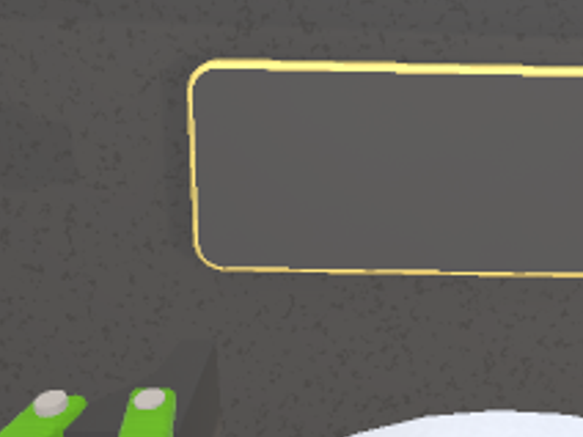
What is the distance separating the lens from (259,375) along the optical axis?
0.28 meters

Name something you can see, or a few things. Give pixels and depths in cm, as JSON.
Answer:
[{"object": "phone", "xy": [416, 169], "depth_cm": 23.5}]

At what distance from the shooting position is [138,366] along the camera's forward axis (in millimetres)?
285

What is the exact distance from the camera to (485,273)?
0.803 ft

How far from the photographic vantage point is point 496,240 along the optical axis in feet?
0.79

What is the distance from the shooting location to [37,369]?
0.954 feet

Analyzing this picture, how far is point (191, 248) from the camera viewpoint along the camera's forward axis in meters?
0.27

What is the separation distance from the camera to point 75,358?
28.7 centimetres
